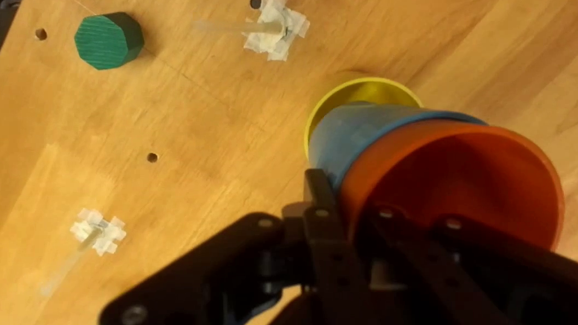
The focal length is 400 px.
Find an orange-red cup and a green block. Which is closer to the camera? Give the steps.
Orange-red cup: pixel (444, 167), depth ≈ 19.1 cm
Green block: pixel (109, 39), depth ≈ 28.4 cm
Comparison: 19.1 < 28.4
Answer: orange-red cup
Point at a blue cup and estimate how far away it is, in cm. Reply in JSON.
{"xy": [359, 121], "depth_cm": 17.8}
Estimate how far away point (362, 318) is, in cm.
7.5
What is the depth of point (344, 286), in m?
0.09
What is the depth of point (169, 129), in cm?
34.8
